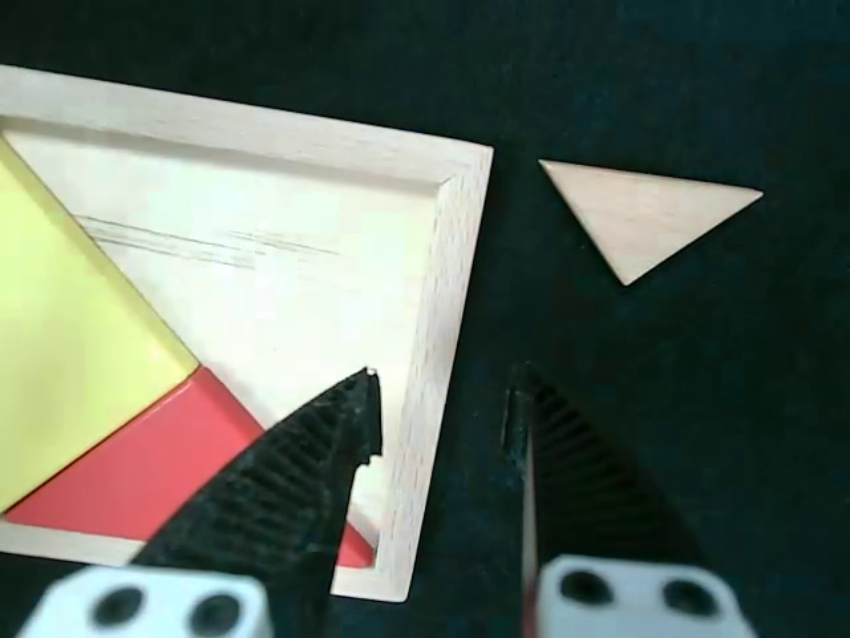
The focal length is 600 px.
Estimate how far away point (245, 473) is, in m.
0.098
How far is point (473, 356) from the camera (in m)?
0.149
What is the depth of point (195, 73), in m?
0.130
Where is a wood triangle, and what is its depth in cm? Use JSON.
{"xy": [644, 214], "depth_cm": 13.2}
